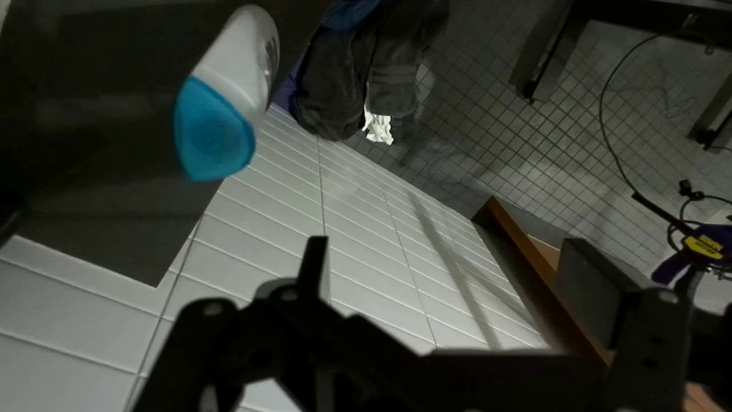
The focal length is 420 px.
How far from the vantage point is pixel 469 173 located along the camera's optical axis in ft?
5.362

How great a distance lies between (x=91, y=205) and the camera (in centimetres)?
42.2

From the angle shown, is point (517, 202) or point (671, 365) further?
point (517, 202)

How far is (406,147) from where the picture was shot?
1.539 meters

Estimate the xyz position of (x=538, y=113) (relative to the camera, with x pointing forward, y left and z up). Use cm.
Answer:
(153.4, -62.9, 33.9)

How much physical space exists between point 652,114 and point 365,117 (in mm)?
1106

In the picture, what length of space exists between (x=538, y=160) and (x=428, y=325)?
3.480ft

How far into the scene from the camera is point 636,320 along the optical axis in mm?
97

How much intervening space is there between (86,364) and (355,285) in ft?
1.531

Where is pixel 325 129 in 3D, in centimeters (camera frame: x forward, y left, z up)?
(137.1, 13.5, 25.2)

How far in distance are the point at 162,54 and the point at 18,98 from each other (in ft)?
0.427

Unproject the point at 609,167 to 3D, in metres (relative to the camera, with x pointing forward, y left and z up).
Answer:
(1.684, -0.975, 0.155)

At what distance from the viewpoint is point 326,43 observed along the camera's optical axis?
1253 millimetres

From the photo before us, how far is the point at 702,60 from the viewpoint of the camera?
4.970ft

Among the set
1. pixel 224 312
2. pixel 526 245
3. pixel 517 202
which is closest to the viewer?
pixel 224 312

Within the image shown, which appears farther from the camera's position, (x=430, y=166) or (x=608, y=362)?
(x=430, y=166)

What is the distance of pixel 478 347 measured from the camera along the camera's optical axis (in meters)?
0.890

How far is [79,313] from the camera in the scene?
16.36 inches

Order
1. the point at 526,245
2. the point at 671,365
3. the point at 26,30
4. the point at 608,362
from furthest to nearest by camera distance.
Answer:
the point at 526,245, the point at 608,362, the point at 26,30, the point at 671,365

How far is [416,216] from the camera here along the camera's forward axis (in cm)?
136.9

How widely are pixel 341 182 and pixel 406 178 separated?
47.4cm

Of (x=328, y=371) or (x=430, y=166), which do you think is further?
(x=430, y=166)

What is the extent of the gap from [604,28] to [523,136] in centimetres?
42.8
